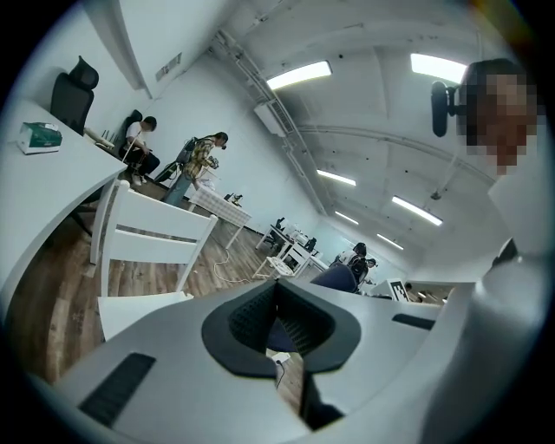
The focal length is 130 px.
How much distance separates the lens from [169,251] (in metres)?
0.38

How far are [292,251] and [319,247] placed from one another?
426.1 centimetres

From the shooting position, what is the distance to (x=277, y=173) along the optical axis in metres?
4.11

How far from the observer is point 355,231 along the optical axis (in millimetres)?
5090

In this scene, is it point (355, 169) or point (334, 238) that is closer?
point (355, 169)

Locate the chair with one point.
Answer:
[146, 246]

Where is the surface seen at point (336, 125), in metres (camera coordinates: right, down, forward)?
(1.278, -1.983, 2.290)

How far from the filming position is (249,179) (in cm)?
356.6

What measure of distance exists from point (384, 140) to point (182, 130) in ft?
12.67

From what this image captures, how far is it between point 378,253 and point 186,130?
714.8 cm

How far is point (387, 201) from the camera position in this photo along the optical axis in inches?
134.50

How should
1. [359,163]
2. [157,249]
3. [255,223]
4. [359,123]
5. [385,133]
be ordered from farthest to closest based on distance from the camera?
1. [255,223]
2. [359,163]
3. [359,123]
4. [385,133]
5. [157,249]

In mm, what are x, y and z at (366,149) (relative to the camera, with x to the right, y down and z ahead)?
(2095, -1599, 2469)

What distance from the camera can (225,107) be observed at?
230.2 cm

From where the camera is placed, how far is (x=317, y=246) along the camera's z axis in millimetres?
5948

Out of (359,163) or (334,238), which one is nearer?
(359,163)

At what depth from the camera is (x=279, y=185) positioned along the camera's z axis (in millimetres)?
4363

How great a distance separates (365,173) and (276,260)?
340.2 cm
